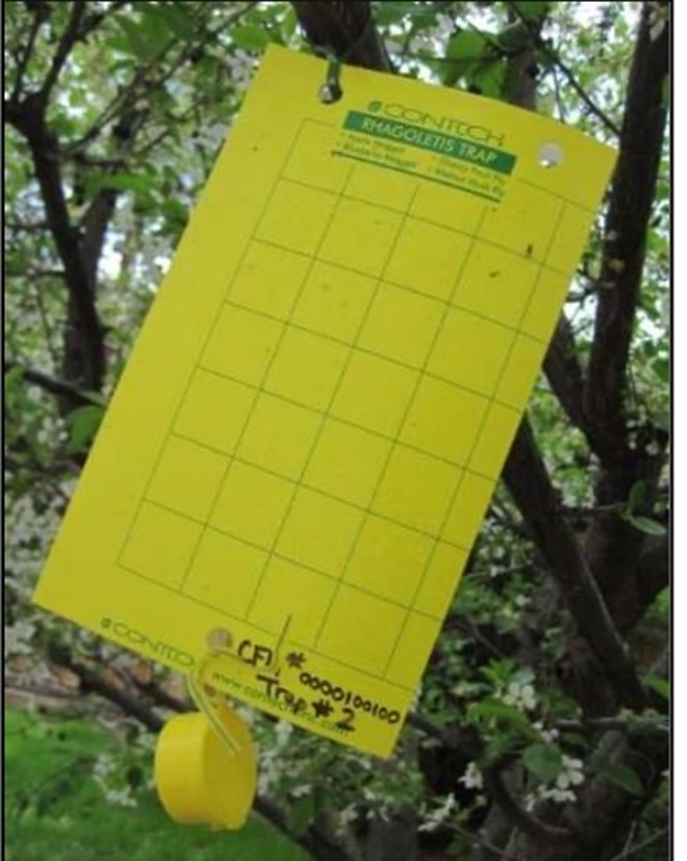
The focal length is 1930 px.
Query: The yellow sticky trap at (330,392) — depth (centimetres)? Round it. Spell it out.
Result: seventy centimetres
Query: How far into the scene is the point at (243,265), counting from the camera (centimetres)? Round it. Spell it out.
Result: seventy-one centimetres
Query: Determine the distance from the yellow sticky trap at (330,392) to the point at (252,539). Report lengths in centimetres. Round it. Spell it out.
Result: six centimetres
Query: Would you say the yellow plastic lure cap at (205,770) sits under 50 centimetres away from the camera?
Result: no
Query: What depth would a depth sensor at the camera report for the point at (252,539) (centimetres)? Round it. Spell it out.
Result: sixty-nine centimetres
